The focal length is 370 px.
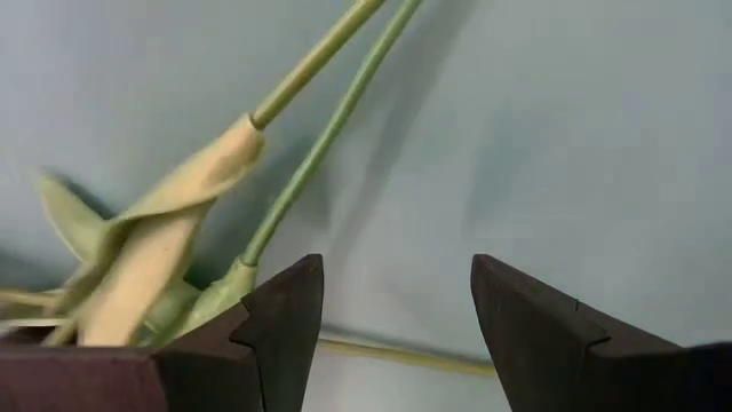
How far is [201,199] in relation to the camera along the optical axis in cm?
9.7

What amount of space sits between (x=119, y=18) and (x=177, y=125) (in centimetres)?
2.9

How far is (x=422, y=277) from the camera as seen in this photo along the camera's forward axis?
0.426 feet

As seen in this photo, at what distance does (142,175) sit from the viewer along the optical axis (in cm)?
11.5

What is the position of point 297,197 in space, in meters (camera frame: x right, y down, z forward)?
(-0.022, -0.004, 0.117)

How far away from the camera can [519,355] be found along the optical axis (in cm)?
7.9

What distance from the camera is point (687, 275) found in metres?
0.127

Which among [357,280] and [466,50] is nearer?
[466,50]

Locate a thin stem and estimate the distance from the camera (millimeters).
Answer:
(391, 355), 144 millimeters

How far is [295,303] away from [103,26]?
0.295ft

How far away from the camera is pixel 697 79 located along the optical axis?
99 millimetres

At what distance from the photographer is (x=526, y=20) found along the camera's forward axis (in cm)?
9.3

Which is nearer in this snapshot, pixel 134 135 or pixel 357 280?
pixel 134 135

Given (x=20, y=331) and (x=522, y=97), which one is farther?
(x=20, y=331)

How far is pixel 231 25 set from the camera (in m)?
0.096

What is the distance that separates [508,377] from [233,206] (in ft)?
0.298

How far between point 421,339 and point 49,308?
130 mm

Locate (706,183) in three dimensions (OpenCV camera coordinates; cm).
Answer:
(10.3, -0.8, 11.2)
